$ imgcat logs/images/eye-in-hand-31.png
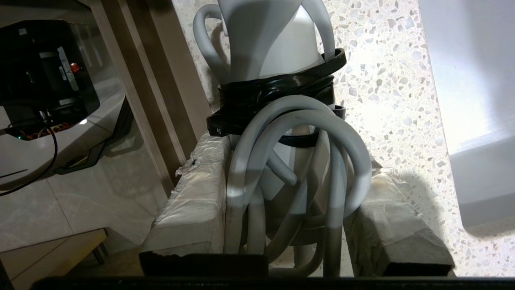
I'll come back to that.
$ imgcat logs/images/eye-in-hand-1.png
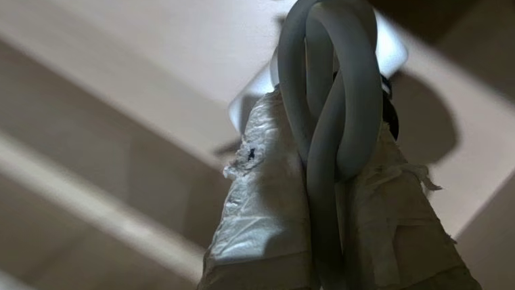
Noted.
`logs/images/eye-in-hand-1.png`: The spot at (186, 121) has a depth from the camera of 37.1 centimeters.
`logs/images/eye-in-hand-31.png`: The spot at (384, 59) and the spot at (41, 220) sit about 135.9 centimeters from each other.
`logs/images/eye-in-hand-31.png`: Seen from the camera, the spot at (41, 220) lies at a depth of 104.9 centimeters.
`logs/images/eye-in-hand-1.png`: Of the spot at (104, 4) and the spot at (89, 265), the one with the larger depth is the spot at (104, 4).
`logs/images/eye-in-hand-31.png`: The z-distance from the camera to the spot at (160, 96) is 60.7 centimeters.
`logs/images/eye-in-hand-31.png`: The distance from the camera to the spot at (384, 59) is 14.8 centimeters.
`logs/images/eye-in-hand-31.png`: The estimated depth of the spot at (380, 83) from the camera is 15.0 centimeters.
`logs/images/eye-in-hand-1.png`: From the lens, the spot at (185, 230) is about 32.5 centimeters away.
